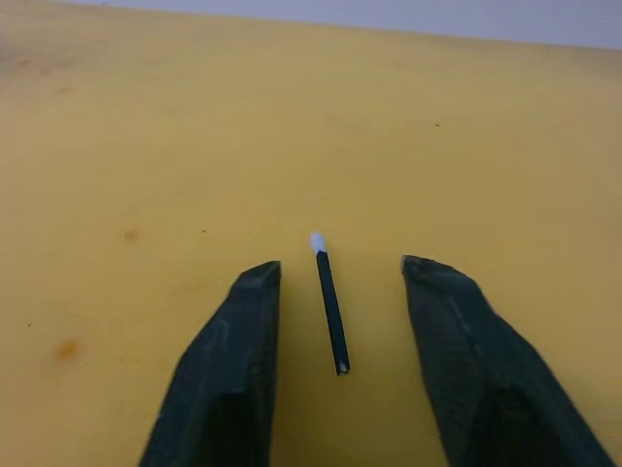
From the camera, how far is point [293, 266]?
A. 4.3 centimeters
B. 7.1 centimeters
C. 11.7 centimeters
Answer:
C
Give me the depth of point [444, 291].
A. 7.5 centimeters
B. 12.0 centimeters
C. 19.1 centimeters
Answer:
A
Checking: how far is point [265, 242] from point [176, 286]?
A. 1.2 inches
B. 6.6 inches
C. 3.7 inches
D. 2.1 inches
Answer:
A
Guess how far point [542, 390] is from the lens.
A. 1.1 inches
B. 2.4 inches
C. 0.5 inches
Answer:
B
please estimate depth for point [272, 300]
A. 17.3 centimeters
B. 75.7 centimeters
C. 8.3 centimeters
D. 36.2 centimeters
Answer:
C
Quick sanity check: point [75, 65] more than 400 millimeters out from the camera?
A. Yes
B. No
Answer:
B
